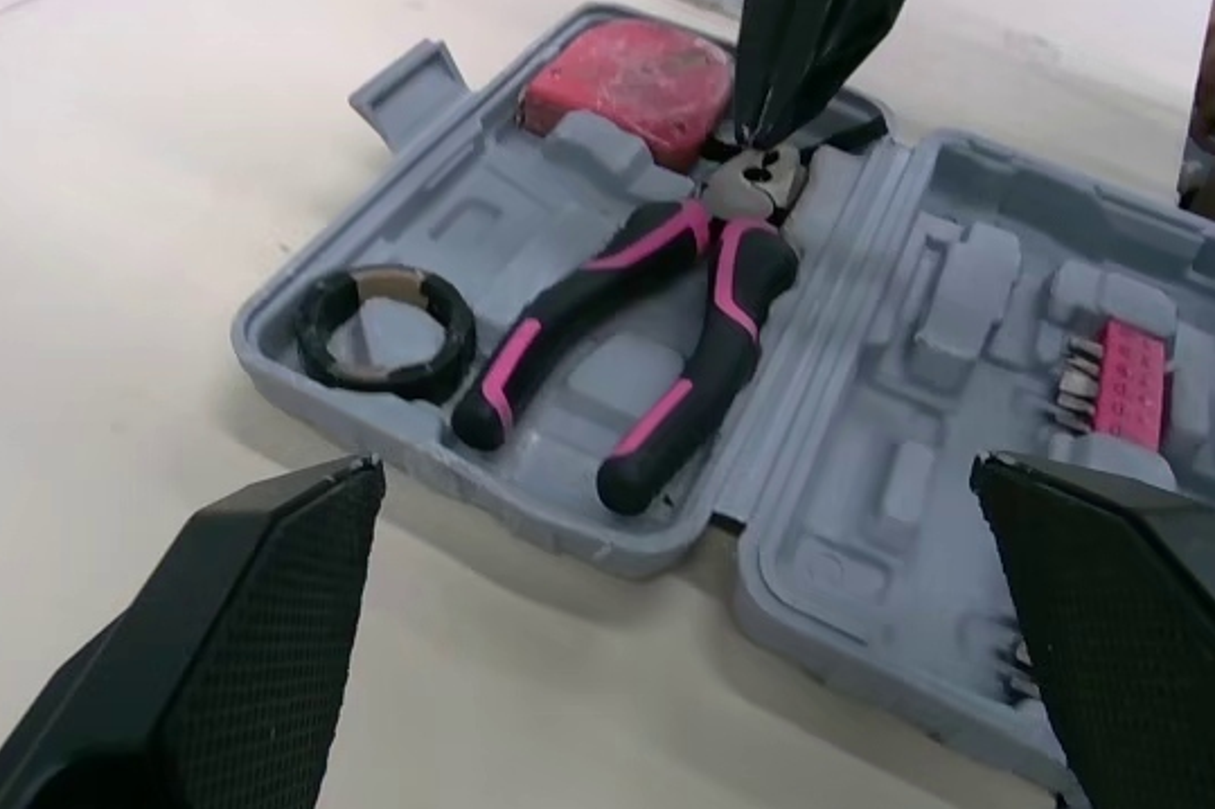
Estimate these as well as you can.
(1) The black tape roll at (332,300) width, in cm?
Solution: 4.3 centimetres
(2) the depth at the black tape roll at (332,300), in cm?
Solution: 22.0 centimetres
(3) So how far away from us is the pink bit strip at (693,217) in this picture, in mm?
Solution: 248 millimetres
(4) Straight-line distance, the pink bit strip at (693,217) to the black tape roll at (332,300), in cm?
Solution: 10.0 centimetres
